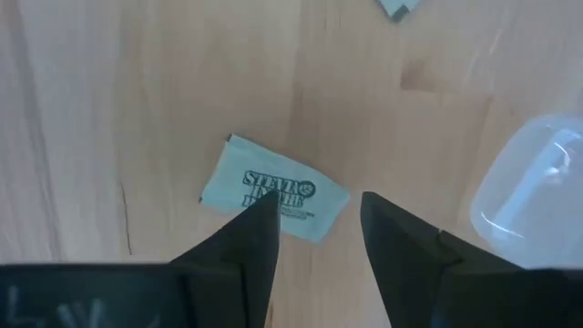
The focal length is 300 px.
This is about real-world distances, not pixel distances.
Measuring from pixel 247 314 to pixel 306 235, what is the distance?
0.07 m

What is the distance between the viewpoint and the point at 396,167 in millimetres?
138

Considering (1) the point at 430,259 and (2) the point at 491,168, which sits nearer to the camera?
(1) the point at 430,259

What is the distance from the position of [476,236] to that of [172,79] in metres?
0.17

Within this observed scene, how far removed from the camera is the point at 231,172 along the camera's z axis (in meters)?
0.12

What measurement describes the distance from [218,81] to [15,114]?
7.3 cm

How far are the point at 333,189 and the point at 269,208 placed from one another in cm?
4.8

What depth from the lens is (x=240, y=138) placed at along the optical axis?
121 mm

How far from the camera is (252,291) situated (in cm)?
7.6

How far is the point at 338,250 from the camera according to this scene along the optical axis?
0.482 ft

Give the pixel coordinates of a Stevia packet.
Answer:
(273, 185)

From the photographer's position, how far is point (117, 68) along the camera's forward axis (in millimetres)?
106

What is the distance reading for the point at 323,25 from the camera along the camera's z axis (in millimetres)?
113

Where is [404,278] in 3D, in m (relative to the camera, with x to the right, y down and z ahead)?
(0.029, 0.029, 0.076)

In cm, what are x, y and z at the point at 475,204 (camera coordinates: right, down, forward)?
(9.6, 2.1, 15.3)

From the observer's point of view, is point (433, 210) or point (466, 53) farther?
point (433, 210)

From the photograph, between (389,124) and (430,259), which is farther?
(389,124)

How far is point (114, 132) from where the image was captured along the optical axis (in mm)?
113
